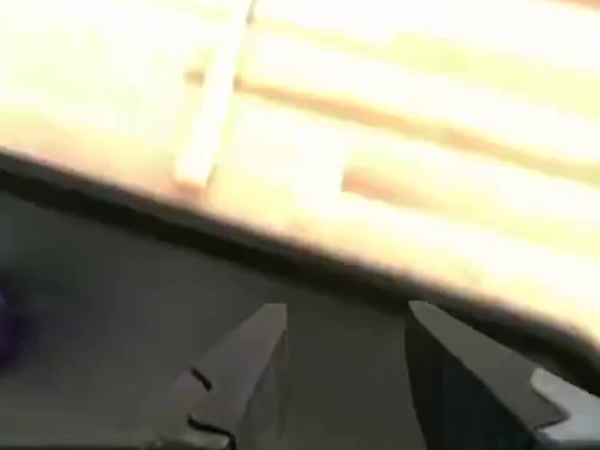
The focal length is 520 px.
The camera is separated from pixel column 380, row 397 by 29.2 cm.
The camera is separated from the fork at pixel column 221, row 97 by 32.3 cm.
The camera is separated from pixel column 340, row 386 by 29.3 cm.
